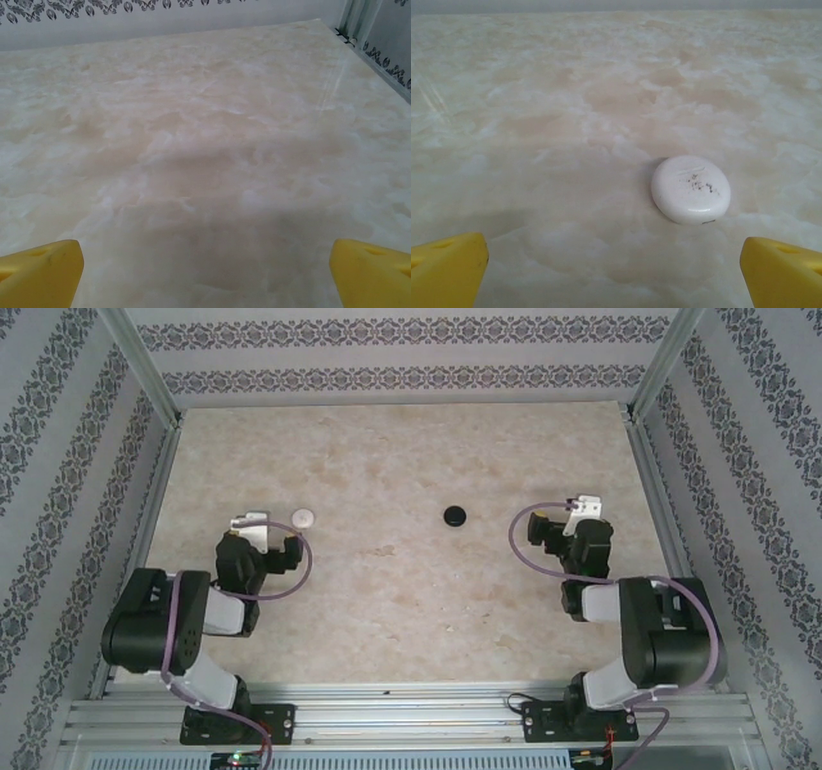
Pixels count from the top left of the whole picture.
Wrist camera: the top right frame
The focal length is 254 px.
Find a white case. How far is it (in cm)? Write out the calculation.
Position in the image: (692, 189)
Endpoints: (651, 189), (730, 189)
Apparent span = 730 - 651 = 79 px
Actual span ≈ 4.8 cm
Depth = focal length * actual span / apparent span = 254 * 4.8 / 79 = 15.4 cm
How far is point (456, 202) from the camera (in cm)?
16.8
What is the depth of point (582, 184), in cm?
17.9
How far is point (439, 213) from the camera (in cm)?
16.3
